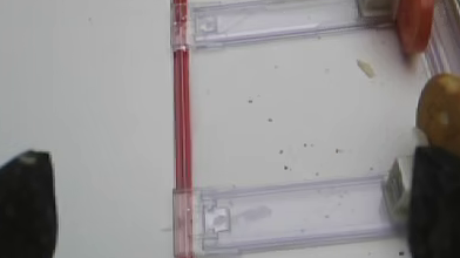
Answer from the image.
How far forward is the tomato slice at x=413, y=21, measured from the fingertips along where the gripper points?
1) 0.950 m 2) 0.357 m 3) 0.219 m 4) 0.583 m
3
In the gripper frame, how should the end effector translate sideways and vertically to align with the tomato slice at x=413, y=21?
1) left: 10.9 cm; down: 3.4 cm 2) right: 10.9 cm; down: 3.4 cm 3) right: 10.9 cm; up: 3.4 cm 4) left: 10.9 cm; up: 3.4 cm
2
